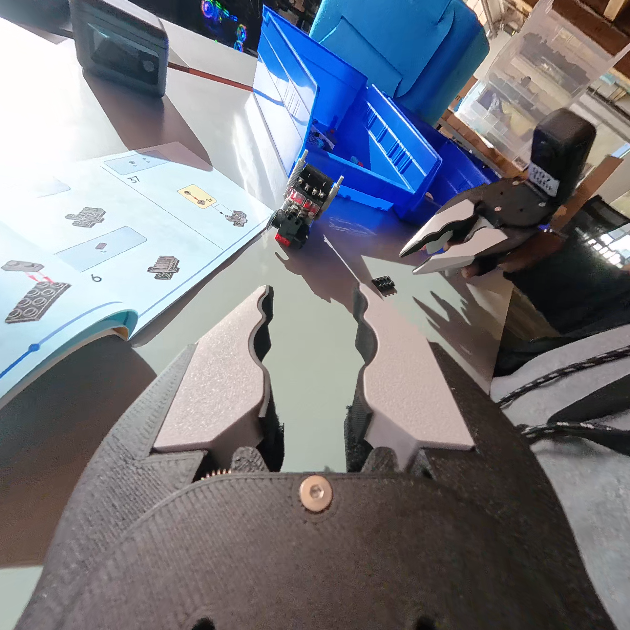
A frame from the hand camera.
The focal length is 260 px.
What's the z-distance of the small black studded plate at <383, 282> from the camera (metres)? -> around 0.310 m
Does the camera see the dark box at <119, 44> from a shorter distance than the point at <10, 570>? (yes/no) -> no
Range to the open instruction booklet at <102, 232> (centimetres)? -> around 17.4 cm
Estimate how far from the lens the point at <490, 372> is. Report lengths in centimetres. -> around 32.0 cm
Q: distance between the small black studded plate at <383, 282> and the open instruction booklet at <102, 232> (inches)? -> around 10.2 in
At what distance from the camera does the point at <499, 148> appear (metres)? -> around 1.396 m
